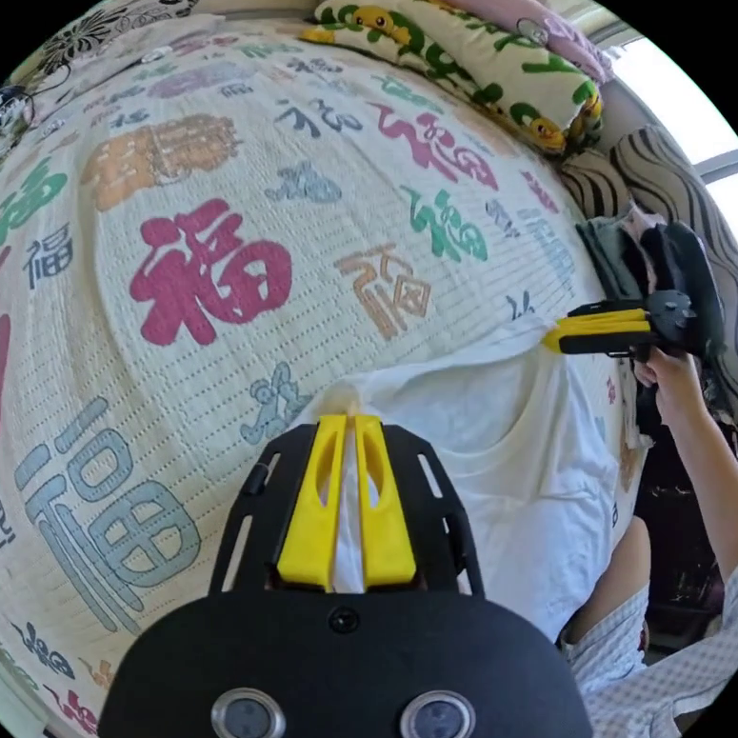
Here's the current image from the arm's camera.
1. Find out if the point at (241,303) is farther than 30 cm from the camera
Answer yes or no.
No
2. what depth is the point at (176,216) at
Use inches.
7.6 in
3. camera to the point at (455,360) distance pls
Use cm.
26.3 cm
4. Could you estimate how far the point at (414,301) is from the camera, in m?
0.266 m
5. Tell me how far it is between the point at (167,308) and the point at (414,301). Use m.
0.225 m
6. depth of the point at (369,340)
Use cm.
23.7 cm
